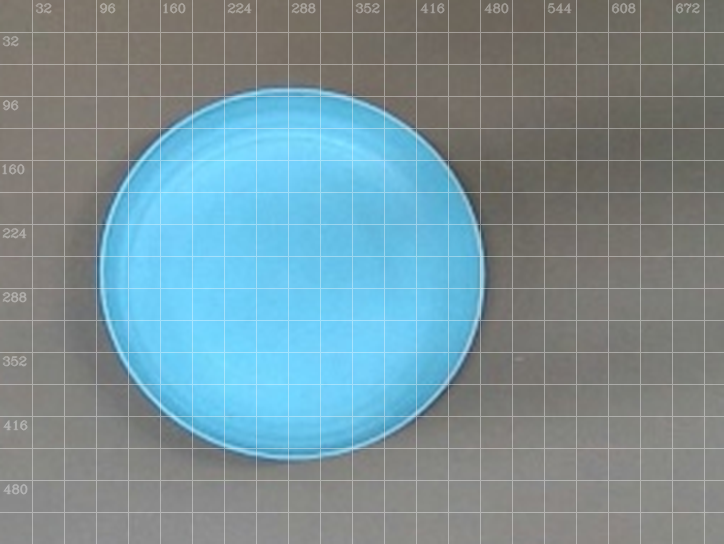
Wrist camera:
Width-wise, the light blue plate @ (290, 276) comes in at 20.1 centimeters.
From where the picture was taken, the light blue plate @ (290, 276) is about 58.9 centimeters away.
